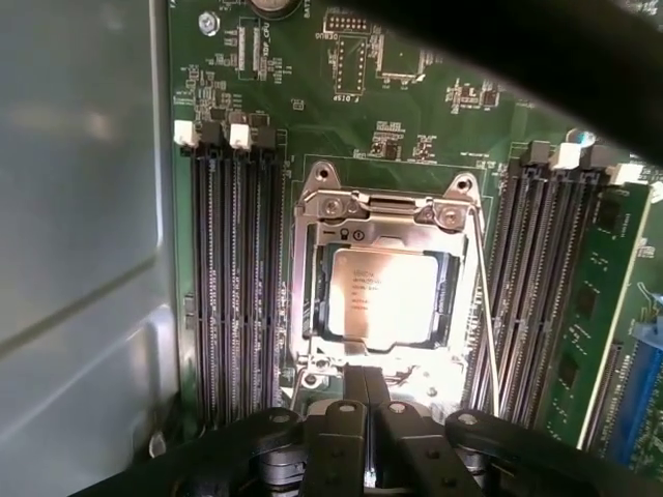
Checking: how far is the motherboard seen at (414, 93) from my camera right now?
About 152 mm
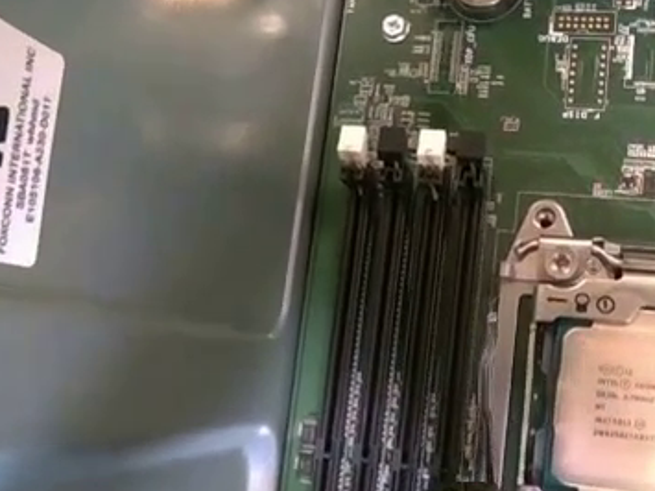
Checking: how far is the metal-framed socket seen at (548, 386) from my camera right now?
About 171 mm
